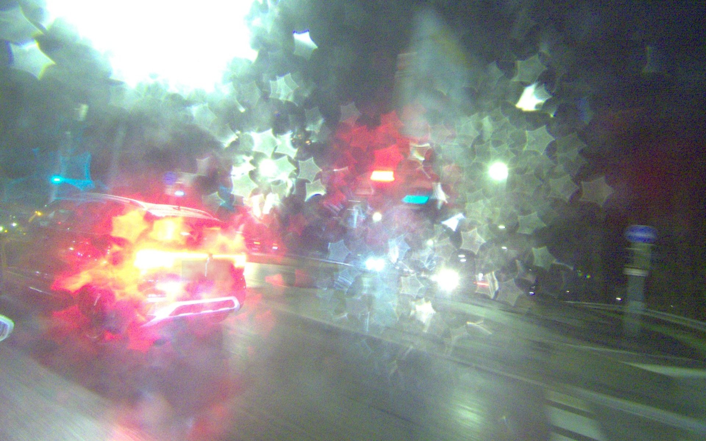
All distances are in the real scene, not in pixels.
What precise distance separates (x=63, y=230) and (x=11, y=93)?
3920cm

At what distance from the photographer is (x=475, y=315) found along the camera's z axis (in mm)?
11100

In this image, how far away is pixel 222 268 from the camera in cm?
405

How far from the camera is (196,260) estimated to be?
3.85 metres

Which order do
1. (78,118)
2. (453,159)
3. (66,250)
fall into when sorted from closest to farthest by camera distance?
(66,250) < (453,159) < (78,118)

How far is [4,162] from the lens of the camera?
31.5 m

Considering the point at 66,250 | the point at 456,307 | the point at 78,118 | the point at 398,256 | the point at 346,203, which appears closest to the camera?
the point at 66,250

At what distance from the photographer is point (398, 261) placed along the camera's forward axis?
6794 millimetres

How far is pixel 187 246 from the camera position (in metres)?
3.92

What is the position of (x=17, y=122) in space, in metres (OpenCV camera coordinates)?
(-29.70, -9.14, 32.00)

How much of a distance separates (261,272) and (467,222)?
16.0 ft

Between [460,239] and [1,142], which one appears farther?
[1,142]

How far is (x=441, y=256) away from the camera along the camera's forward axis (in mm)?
7785

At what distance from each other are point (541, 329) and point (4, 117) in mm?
42969

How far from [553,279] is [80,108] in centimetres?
5066

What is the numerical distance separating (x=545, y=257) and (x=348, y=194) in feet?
117

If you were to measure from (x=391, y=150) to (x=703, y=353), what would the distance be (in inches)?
463

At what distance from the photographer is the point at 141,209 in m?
3.86

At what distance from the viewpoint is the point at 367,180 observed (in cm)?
1130

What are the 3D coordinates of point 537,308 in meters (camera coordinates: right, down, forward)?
(8.74, 3.62, 17.39)

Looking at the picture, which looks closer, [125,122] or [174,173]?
[125,122]

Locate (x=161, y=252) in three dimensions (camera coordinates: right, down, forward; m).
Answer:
(-1.92, 0.21, 3.62)

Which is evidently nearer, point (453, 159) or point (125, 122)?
point (453, 159)
